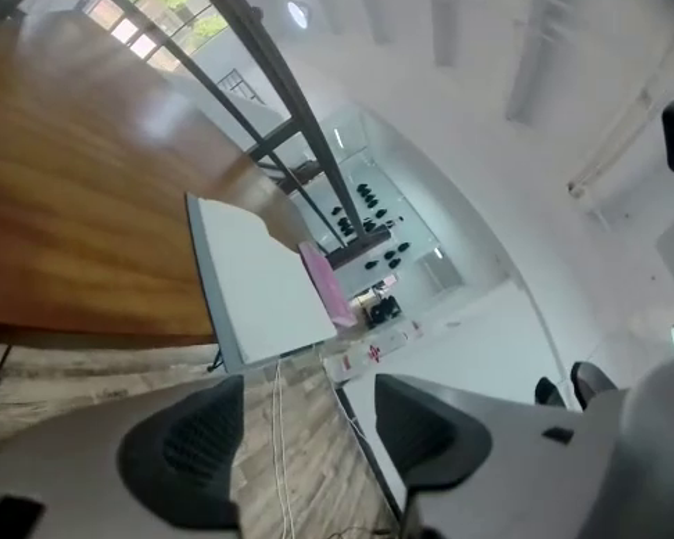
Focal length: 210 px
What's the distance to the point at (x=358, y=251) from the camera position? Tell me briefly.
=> Roughly 2.31 meters from the viewpoint.
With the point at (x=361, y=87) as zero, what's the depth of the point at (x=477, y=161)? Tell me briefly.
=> -0.78 meters.
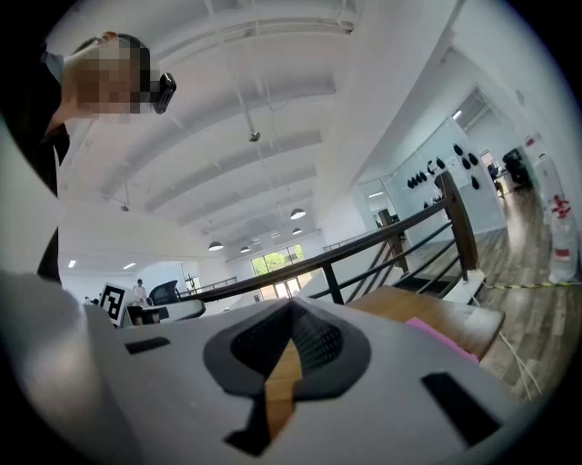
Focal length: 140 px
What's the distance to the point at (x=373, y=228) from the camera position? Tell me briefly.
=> Roughly 3.30 meters from the viewpoint.
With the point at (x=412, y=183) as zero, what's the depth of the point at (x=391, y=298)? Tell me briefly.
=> -2.46 meters.
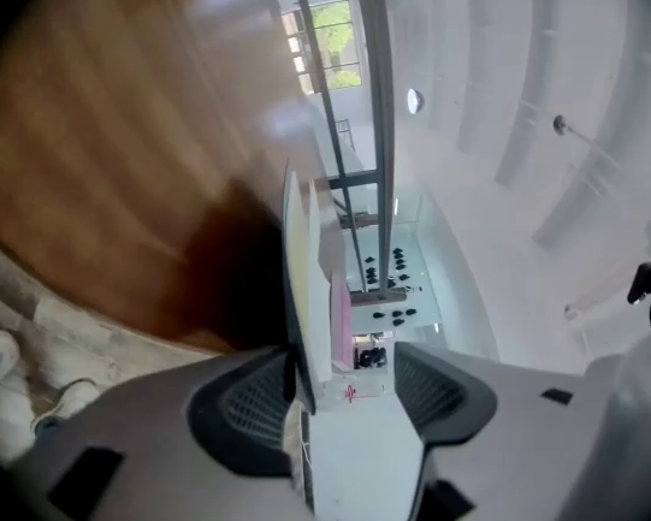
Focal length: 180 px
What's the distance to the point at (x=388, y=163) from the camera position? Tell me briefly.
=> Roughly 0.72 meters from the viewpoint.
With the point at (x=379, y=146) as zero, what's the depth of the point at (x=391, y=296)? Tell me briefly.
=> 1.45 meters.
